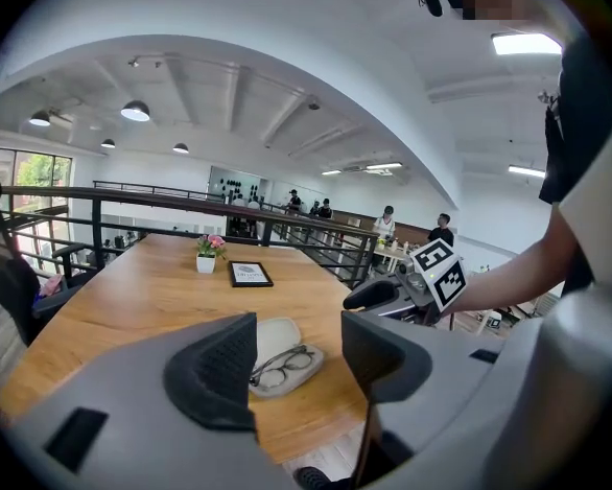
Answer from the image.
The z-distance from the camera to the point at (175, 176) is 13.2 ft.
Between the point at (307, 193) and the point at (311, 115), the nearer to the camera turns out to be the point at (311, 115).
The distance from the camera to the point at (278, 162) is 17.1 ft.
The point at (296, 135) sits 14.5 ft from the camera.
The segment joining the point at (296, 135) and the point at (175, 176) has a length of 13.9 ft.
The z-distance from the camera to the point at (182, 158) is 12.9 ft.
